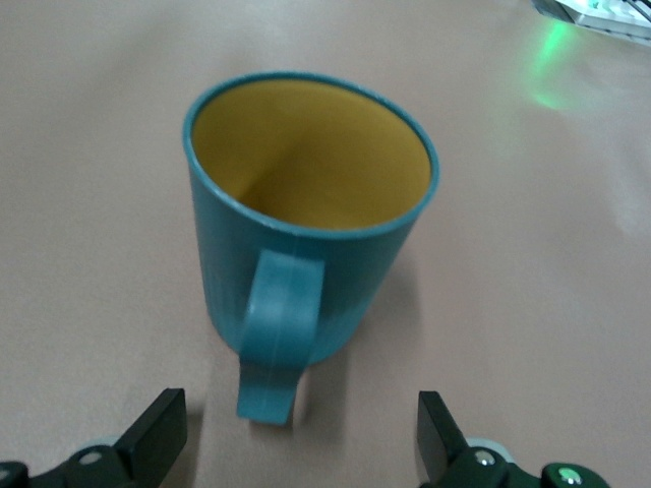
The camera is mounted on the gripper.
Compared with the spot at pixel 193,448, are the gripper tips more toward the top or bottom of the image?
top
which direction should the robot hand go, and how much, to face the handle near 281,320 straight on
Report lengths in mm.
1 millimetre left, 50 millimetres up
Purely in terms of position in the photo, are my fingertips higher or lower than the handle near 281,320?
lower
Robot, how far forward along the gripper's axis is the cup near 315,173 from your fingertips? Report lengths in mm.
18 millimetres
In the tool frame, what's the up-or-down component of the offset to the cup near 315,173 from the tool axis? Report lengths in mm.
94 millimetres up
